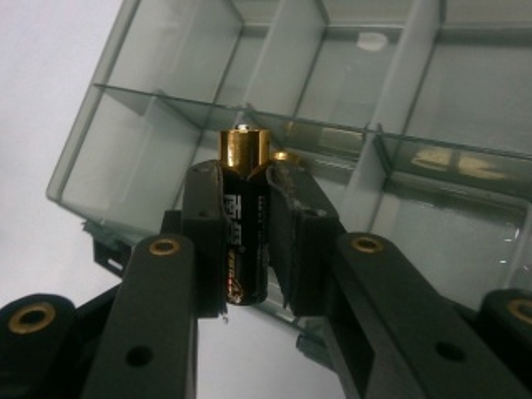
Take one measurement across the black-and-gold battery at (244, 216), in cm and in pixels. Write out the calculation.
Real size: about 4.7 cm
Edges: (244, 125), (244, 303)
Size in the image = 303 - 125 = 178 px
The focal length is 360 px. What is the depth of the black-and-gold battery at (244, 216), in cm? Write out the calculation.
Depth = focal length * real size / size in the image = 360 * 4.7 / 178 = 9.5 cm
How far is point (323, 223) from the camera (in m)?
0.072
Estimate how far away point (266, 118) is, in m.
0.133
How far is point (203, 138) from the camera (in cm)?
19.1
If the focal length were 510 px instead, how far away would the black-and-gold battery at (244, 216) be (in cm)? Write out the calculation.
Depth = focal length * real size / size in the image = 510 * 4.7 / 178 = 13.5 cm
